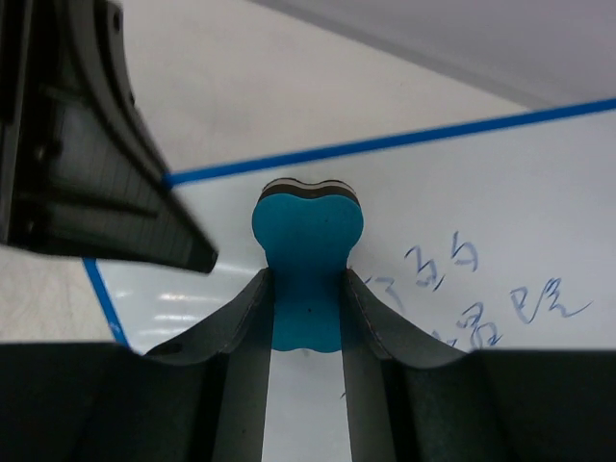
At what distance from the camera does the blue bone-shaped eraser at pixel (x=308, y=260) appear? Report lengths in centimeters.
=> Close to 14 cm.
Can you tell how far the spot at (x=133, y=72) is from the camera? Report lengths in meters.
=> I'd estimate 0.39 m.
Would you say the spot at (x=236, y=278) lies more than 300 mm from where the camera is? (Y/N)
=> N.
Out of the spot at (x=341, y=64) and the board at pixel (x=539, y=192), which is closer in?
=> It looks like the board at pixel (x=539, y=192) is nearer.
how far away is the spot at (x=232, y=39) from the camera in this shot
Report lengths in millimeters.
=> I'd say 403 mm.
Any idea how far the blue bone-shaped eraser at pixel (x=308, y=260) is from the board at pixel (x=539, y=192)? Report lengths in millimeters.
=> Best guess: 144 mm.
